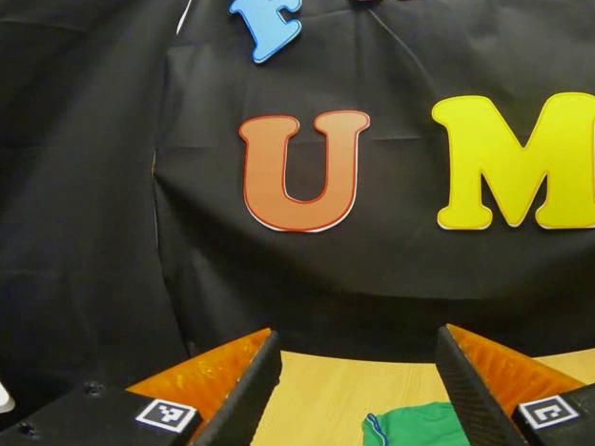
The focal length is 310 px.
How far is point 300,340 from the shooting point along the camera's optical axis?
640 millimetres

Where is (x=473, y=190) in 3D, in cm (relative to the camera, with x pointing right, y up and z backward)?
(27.8, 5.6, -42.5)

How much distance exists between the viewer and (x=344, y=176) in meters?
0.517

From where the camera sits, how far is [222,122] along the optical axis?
0.577 metres

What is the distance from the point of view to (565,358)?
339 millimetres

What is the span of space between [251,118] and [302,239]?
0.280 metres

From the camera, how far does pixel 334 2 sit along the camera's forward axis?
0.441 m

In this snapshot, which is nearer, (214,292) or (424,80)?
(424,80)

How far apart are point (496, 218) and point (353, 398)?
1.375 ft

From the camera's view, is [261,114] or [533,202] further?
[261,114]

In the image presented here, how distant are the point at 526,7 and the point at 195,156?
2.368 feet

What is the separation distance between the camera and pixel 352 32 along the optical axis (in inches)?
17.67

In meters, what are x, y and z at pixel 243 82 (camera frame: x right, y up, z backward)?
(-0.122, 0.309, -0.547)

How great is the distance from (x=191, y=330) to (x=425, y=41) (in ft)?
2.884

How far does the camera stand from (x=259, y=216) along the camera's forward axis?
23.37 inches

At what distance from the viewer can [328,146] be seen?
0.515m

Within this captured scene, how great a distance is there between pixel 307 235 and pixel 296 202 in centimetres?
7.3

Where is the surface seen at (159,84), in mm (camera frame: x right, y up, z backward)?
(-328, 327, -569)

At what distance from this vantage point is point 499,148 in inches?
15.19

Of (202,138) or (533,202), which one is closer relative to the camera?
(533,202)

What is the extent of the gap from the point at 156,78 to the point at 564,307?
98.3 centimetres
